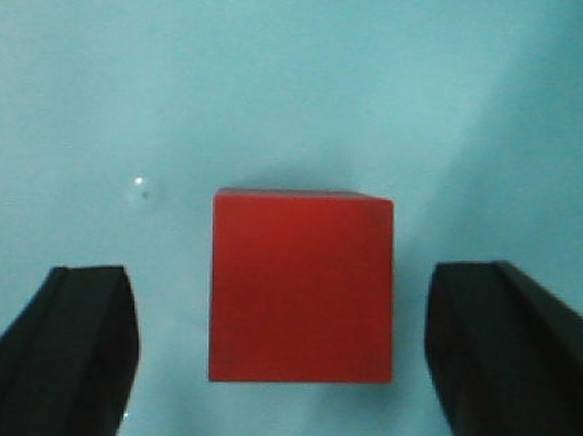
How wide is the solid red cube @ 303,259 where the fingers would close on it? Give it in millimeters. Roughly 37 mm.
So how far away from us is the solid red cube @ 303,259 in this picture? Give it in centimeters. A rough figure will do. Roughly 14 cm.
